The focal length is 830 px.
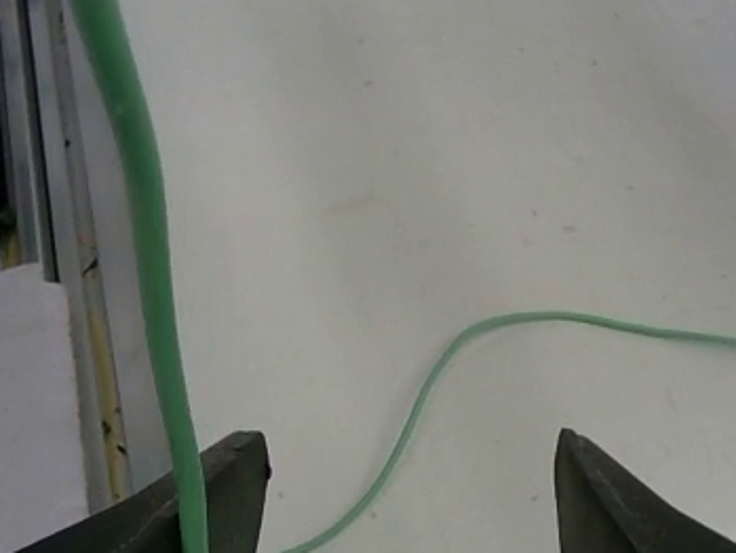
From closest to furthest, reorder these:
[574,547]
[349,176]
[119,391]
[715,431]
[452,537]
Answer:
1. [574,547]
2. [452,537]
3. [715,431]
4. [119,391]
5. [349,176]

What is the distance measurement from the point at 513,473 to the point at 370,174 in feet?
0.580

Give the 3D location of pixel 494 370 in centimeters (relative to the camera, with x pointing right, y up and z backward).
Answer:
(5.7, -4.2, -36.3)

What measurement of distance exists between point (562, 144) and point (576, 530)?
34.7 cm

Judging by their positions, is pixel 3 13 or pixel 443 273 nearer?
pixel 443 273

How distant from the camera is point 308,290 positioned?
39.1 centimetres

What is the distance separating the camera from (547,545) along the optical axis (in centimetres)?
31.6

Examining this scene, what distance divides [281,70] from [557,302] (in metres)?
0.209

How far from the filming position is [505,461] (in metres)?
0.337

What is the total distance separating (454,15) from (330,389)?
26.1 centimetres

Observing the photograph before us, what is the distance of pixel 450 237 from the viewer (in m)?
0.409

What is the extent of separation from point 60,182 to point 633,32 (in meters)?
0.335

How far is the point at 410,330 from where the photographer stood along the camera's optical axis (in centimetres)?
37.7

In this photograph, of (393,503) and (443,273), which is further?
(443,273)

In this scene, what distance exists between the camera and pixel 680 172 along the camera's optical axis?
1.418 feet

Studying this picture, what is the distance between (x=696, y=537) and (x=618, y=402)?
0.271 m

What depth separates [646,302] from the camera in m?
0.383

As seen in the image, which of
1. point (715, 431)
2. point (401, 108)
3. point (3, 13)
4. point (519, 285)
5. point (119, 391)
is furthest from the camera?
point (3, 13)

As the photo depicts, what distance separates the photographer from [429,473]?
1.100ft

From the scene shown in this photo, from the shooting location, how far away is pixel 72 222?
425mm

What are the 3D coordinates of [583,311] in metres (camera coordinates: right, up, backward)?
(0.101, -0.016, -0.382)

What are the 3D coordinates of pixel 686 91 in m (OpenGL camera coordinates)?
(0.182, 0.105, -0.468)

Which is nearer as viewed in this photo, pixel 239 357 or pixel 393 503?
pixel 393 503
